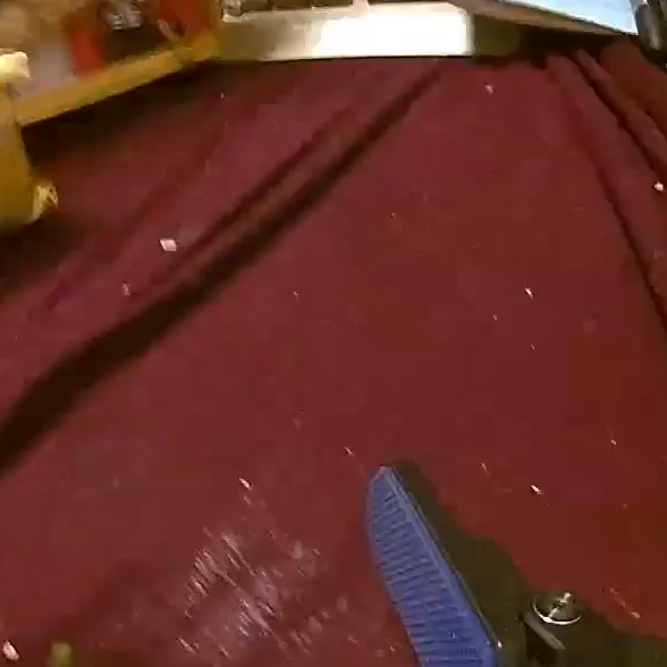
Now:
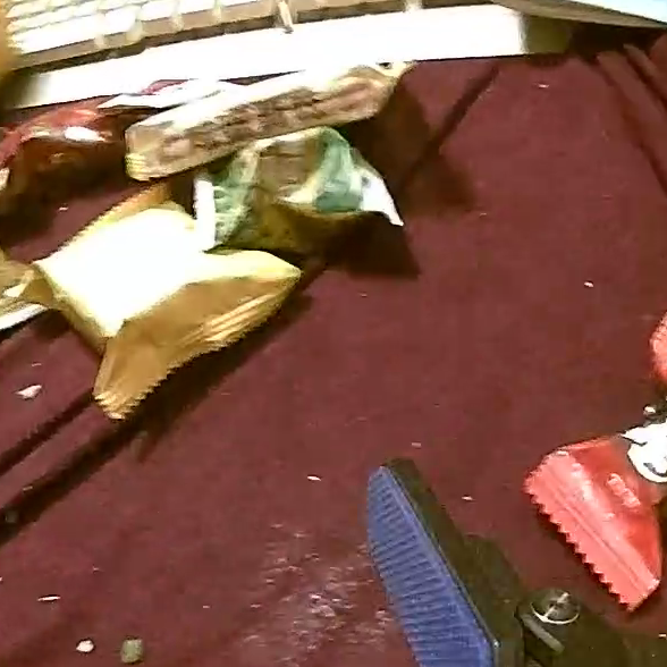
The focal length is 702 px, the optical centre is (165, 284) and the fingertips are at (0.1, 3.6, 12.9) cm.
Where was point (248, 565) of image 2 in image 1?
[185, 563]
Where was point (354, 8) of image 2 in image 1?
[300, 0]
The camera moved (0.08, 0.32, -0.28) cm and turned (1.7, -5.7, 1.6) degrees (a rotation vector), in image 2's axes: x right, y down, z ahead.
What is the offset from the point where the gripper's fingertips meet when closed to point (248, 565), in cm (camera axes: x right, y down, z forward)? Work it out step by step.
Match in image 1: (185, 563)
Lens distortion: too large to triangulate
Depth ≈ 15.4 cm
Right of the camera ≈ 1.9 cm
Down from the camera ≈ 6.6 cm
From the fingertips = (right, down, depth) − fingertips = (1.9, 6.6, 15.4) − (0.1, 3.6, 12.9) = (1.8, 3.0, 2.5) cm
Between the fingers? no
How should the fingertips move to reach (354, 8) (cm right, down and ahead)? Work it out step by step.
Match in image 1: (300, 0)
Lens distortion: too large to triangulate
Depth ≈ 30.5 cm
Right of the camera ≈ 8.9 cm
Down from the camera ≈ -13.1 cm
From the fingertips = (right, down, depth) − fingertips = (8.9, -13.1, 30.5) − (0.1, 3.6, 12.9) = (8.8, -16.7, 17.6) cm
Between the fingers? no
